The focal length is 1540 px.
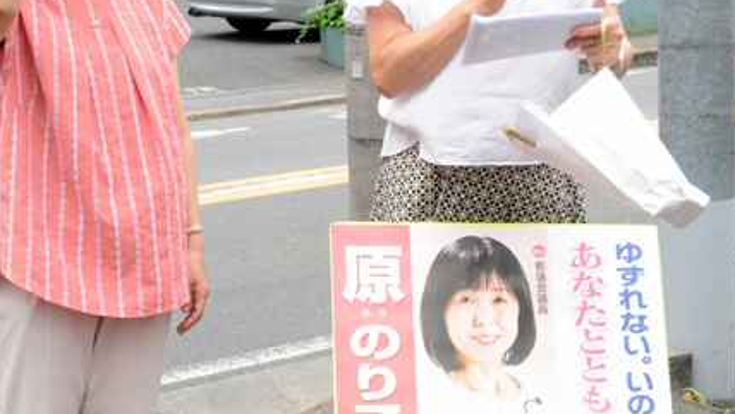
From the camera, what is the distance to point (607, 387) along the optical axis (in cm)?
300

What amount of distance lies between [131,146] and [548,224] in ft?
2.85

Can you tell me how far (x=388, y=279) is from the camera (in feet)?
9.77

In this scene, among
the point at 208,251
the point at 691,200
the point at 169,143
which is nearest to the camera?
the point at 691,200

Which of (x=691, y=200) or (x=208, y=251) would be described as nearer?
(x=691, y=200)

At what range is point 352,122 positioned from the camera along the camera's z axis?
479 cm

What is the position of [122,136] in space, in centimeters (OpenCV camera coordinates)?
(-51, -15, 316)

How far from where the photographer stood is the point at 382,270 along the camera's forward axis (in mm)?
2979

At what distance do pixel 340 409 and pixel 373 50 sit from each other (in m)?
0.70

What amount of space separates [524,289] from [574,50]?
0.47 m

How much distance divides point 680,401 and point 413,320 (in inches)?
67.6

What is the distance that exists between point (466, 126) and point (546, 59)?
202 mm

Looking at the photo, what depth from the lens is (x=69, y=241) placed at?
10.2 feet

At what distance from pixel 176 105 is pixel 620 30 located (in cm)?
98

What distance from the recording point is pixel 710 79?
4.49 metres

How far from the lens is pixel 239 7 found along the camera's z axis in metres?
17.6

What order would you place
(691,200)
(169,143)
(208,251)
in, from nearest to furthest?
(691,200)
(169,143)
(208,251)

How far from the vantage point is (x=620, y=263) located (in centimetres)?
299

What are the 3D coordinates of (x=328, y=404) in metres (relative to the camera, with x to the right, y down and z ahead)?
(-0.14, 0.71, 5.56)

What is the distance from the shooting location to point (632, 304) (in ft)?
9.82

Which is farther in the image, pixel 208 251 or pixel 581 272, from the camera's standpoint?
pixel 208 251

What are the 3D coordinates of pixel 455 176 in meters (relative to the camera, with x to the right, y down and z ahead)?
(0.18, -0.06, 3.10)
